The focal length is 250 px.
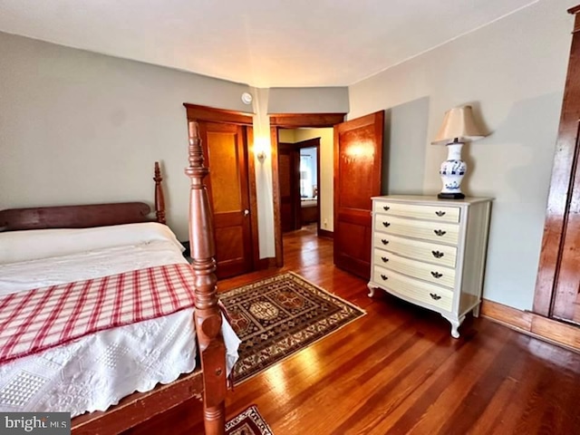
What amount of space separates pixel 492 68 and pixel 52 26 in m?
3.51

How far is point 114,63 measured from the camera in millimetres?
2396

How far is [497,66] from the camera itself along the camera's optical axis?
204cm

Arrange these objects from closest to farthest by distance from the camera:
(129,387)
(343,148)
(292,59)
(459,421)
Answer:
(129,387) < (459,421) < (292,59) < (343,148)

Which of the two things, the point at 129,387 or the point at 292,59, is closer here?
the point at 129,387

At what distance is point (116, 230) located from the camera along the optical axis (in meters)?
2.14

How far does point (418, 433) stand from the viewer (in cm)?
126

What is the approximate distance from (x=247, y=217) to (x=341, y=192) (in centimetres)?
130

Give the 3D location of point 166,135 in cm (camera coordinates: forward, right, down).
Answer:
(271, -134, -89)

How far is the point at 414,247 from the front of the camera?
2.21 m

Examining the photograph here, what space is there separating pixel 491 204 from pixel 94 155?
3.61m

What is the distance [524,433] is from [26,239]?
3.28 meters

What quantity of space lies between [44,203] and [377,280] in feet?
10.4

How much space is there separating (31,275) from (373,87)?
3526mm

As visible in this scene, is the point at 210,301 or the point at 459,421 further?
the point at 459,421

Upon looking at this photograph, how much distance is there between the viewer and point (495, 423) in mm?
1301

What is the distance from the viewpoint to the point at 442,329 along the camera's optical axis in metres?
2.08

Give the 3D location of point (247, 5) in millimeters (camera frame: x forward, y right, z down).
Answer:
(1730, -291, -1459)

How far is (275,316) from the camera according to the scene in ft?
7.64

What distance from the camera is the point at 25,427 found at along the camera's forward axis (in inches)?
31.9

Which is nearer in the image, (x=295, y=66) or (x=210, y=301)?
(x=210, y=301)

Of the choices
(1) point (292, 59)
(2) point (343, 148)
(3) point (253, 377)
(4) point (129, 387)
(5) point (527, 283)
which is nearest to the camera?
(4) point (129, 387)

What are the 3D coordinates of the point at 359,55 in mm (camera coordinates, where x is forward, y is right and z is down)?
(2516, 695, -1622)
